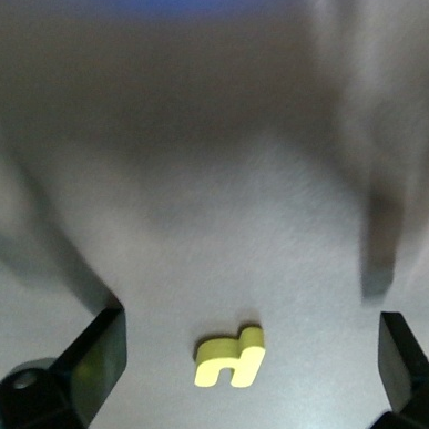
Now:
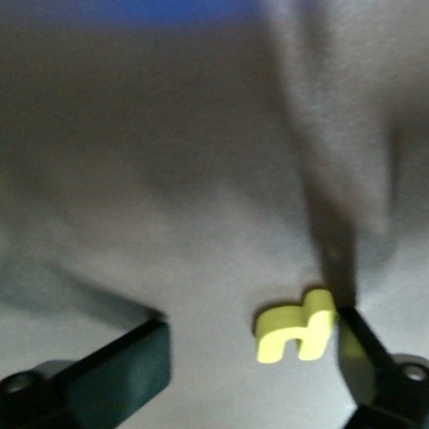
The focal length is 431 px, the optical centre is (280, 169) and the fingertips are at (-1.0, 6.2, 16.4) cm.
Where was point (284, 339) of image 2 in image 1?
[219, 367]
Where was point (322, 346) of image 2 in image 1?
[252, 377]
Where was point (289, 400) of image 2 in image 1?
[222, 421]
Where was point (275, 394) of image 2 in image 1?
[208, 412]
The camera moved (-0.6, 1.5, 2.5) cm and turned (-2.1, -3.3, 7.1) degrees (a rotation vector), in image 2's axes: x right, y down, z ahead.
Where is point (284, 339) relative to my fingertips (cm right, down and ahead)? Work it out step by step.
In image 1: (219, 367)
Lens distortion: small
With the camera's turn undone = (219, 367) rotated by (2.1, 3.3, -7.1) degrees = (268, 352)
Shift in x = 268 - 284 = -16 px
Pixels from centre = 268 - 280 = -12 px
Depth = (focal length × move right - pixels from centre × move ahead) / shift = (431 × (-0.6) - (-12) × 2.5) / (-16) = (-258.6 - (-30)) / (-16) = -228.6 / (-16) = 14.3 cm
Right of the camera = (x - centre x) × depth / focal length = (284 - 280) × 14.3 / 431 = 0.1 cm
Down from the camera = (y - centre y) × depth / focal length = (339 - 169) × 14.3 / 431 = 5.6 cm
Offset = (right, down, depth) - fingertips = (0.1, 5.6, 14.3) - (-1.0, 6.2, 16.4) = (1.1, -0.6, -2.1) cm
Is that point where the fingertips would close? yes
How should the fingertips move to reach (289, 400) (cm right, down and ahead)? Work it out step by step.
In image 1: (222, 421)
Lens distortion: small, but the parallax is too slight for a reliable depth
Depth ≈ 19.6 cm
Right of the camera = (x - centre x) × depth / focal length = (289 - 280) × 19.6 / 431 = 0.4 cm
Down from the camera = (y - centre y) × depth / focal length = (400 - 169) × 19.6 / 431 = 10.5 cm
Offset = (right, down, depth) - fingertips = (0.4, 10.5, 19.6) - (-1.0, 6.2, 16.4) = (1.4, 4.3, 3.2) cm
Is that point where the fingertips would close? no
